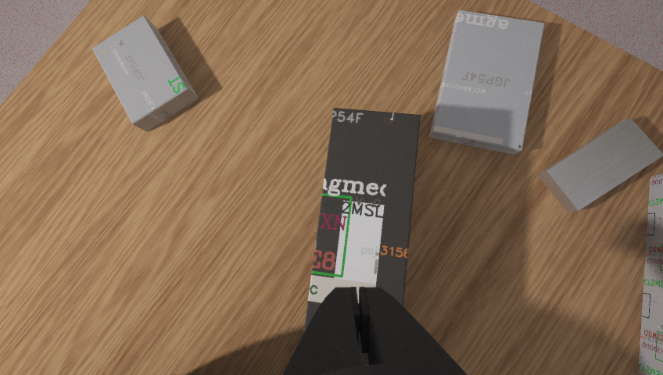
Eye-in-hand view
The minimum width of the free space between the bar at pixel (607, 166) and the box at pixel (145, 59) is 268 millimetres.
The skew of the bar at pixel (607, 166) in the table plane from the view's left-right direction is 32°.
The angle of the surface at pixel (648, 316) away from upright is 0°.
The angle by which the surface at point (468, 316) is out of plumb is 90°.
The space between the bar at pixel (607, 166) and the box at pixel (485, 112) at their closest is 21 millimetres.
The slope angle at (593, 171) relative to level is 0°.
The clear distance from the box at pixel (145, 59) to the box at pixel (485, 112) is 188 millimetres.
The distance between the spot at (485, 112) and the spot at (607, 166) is 87 millimetres.
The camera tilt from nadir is 11°.
